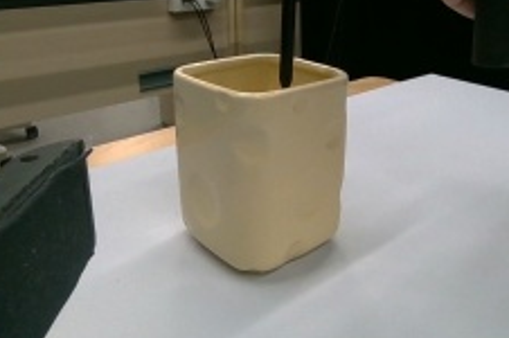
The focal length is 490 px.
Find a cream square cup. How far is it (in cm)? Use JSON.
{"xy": [260, 129], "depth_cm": 24.2}
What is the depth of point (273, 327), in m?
0.241
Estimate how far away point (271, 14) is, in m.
1.747
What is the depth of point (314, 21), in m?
1.545
